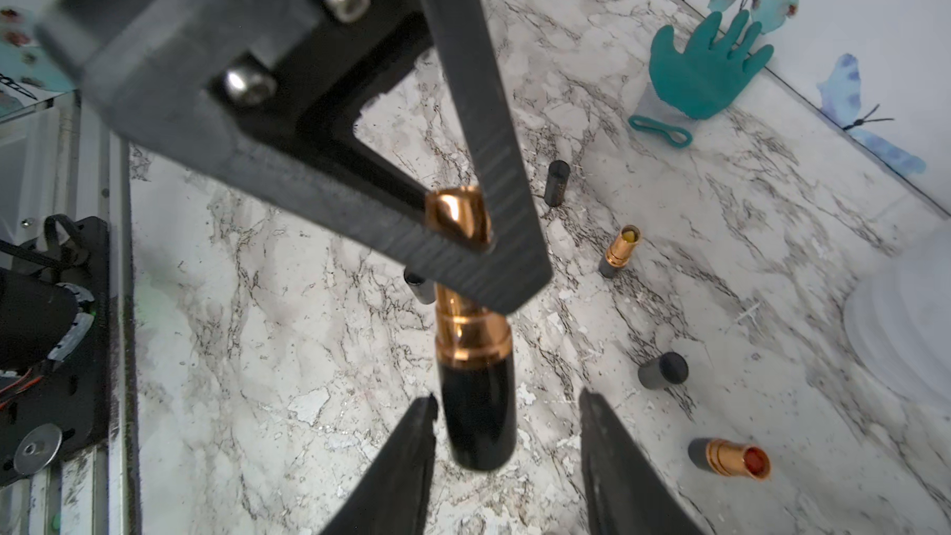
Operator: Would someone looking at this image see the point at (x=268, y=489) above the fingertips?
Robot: No
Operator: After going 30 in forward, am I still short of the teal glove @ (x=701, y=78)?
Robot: No
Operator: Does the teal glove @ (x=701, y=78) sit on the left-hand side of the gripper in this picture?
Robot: No
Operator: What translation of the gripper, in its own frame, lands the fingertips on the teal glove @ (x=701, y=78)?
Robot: 9.2 in right, 1.5 in up and 14.8 in forward
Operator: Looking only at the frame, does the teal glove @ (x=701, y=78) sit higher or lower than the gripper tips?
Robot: Higher
